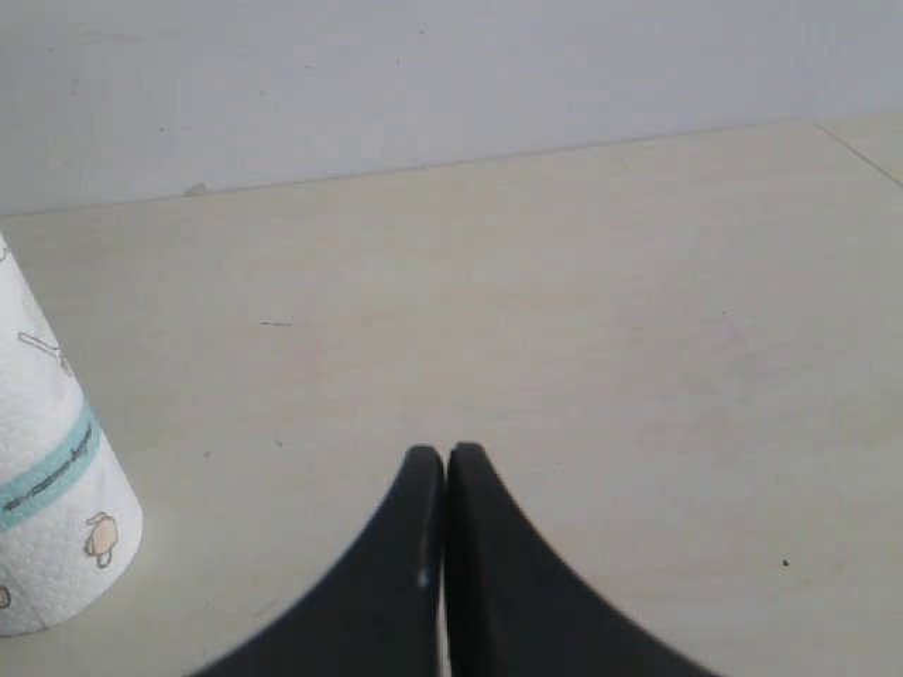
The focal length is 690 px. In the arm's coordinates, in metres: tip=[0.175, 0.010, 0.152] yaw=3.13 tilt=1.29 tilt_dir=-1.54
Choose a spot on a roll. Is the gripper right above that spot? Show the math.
Roll: at (44, 522)
Going straight down, the gripper lands: below the image
Gap right in the image: about -0.180 m
Gap up in the image: about 0.101 m
Image right, in the arm's axes = (cos(yaw), sin(yaw)) = (cos(3.13), sin(3.13)) = (-1.000, 0.012)
Image up, in the arm's axes = (-sin(yaw), cos(yaw)) = (-0.012, -1.000)
Move = gap right * image right + gap up * image up = -0.180 * (-1.000, 0.012) + 0.101 * (-0.012, -1.000) = (0.179, -0.103) m
Goal = tip + move = (0.175, 0.010) + (0.179, -0.103) = (0.354, -0.093) m
Distance to move = sqrt(0.179^2 + (-0.103)^2) = 0.207 m
Lined up (within 0.02 m)? 0.207 >= 0.02, so no
